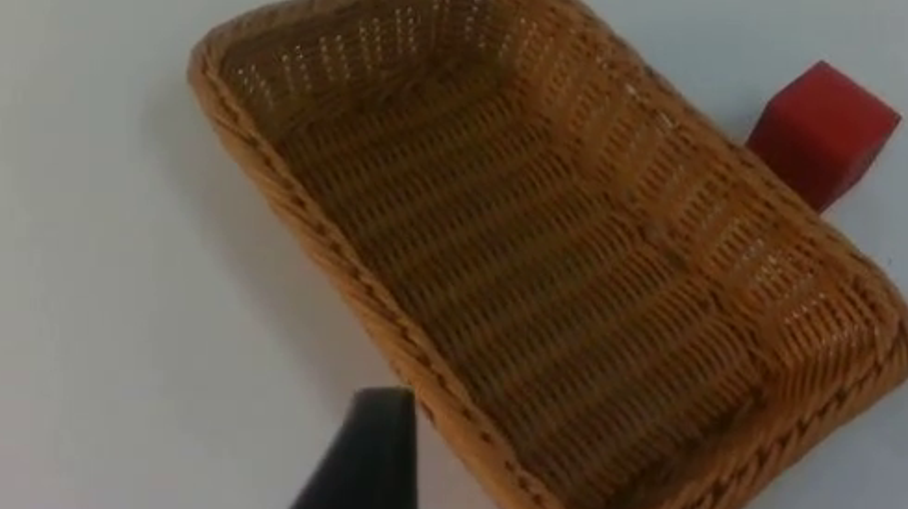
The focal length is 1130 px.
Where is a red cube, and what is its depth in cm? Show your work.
Location: (825, 128)
Edges: (779, 92), (865, 169)
Size in the image = √((865 - 779)² + (169 - 92)²) = 115 px
Actual size ≈ 5.5 cm
Depth = focal length × actual size / size in the image = 1130 × 5.5 / 115 = 54.0 cm
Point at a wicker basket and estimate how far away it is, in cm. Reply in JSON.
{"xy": [623, 319], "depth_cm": 50.5}
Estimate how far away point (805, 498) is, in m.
0.473
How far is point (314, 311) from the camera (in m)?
0.495
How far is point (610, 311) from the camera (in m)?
0.508
